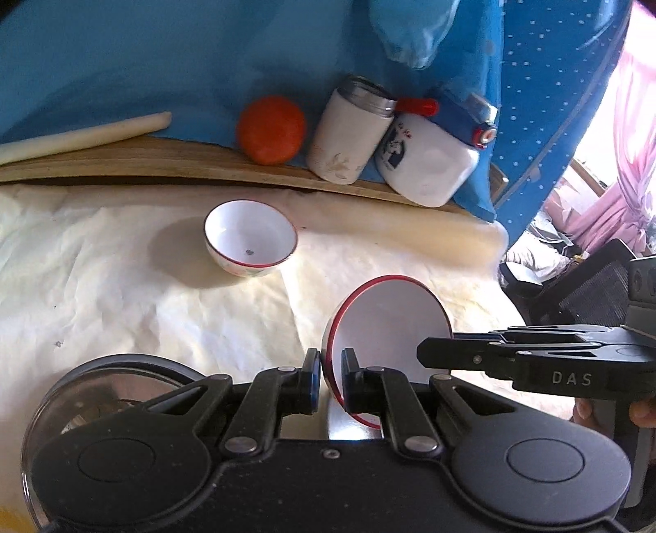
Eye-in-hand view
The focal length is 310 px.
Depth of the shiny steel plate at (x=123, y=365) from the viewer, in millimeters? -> 158
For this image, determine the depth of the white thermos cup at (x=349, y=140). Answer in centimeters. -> 27.9
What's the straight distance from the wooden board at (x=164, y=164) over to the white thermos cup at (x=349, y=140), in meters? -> 0.180
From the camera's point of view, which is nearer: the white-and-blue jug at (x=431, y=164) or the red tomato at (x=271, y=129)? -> red tomato
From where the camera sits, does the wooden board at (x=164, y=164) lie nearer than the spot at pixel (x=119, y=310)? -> no
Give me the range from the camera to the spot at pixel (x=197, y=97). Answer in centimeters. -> 26.1
